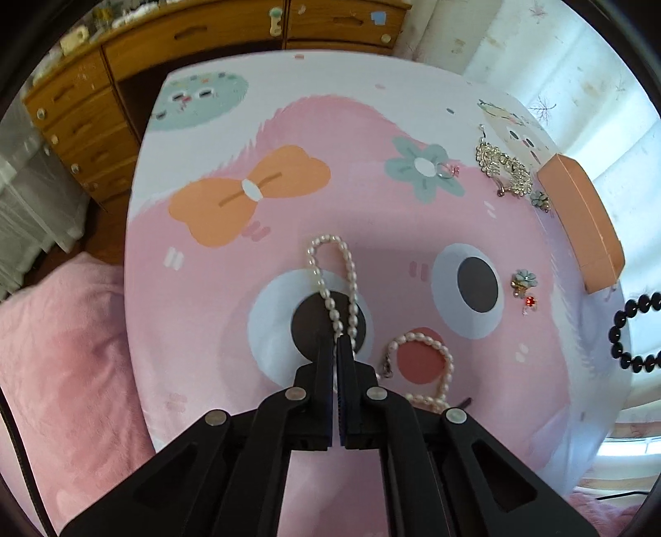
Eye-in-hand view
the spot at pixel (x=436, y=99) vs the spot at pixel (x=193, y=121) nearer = The spot at pixel (x=193, y=121)
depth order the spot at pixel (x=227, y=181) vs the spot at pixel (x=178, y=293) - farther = The spot at pixel (x=227, y=181)
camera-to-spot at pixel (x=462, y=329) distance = 148 mm
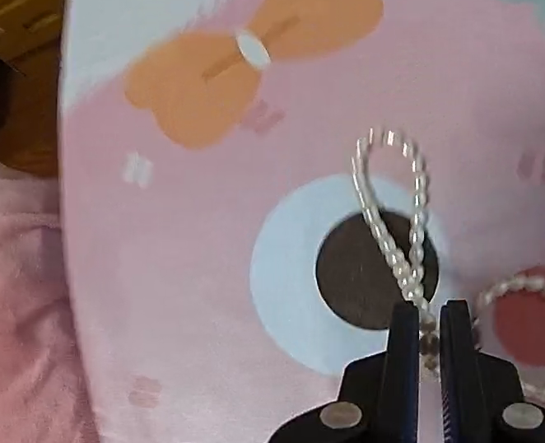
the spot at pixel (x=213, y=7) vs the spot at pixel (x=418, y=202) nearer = The spot at pixel (x=418, y=202)
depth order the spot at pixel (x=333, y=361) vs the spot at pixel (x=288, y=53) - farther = The spot at pixel (x=288, y=53)
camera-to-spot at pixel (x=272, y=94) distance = 192 mm
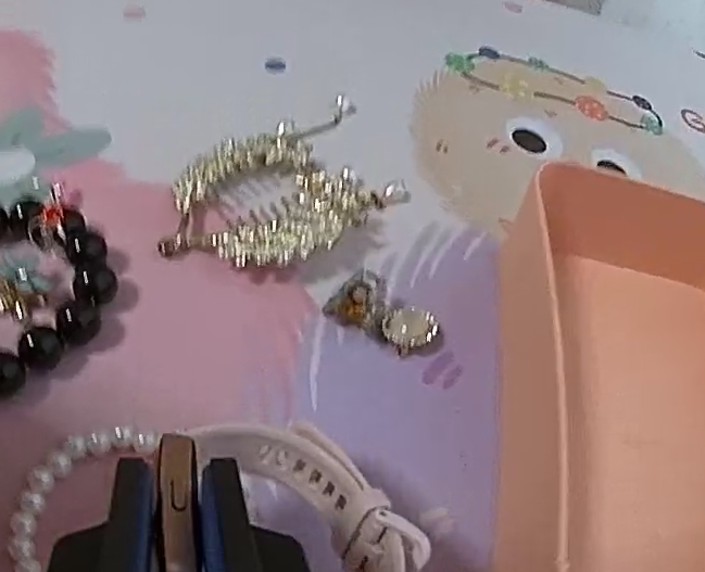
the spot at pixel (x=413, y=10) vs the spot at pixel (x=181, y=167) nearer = The spot at pixel (x=181, y=167)
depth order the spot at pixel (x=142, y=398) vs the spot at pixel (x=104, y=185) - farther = The spot at pixel (x=104, y=185)
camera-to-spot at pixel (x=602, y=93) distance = 351 mm
